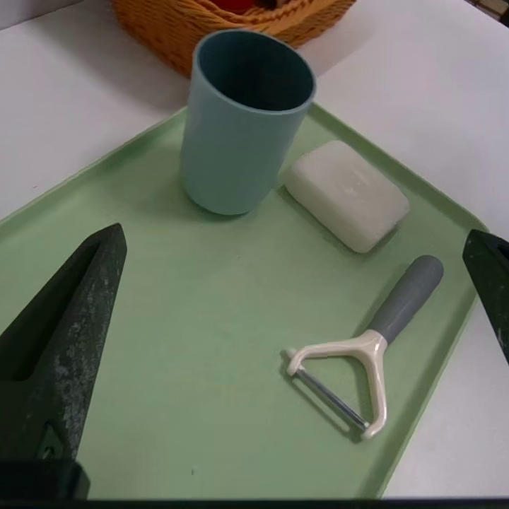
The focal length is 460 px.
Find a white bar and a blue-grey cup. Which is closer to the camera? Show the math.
White bar: at (348, 194), depth ≈ 33.3 cm
Blue-grey cup: at (246, 120), depth ≈ 24.5 cm
Comparison: 24.5 < 33.3
Closer to the camera: blue-grey cup
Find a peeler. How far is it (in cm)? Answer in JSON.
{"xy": [366, 346], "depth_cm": 28.3}
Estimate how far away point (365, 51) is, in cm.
49.8
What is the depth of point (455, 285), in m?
0.35
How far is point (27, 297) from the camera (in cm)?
26.4
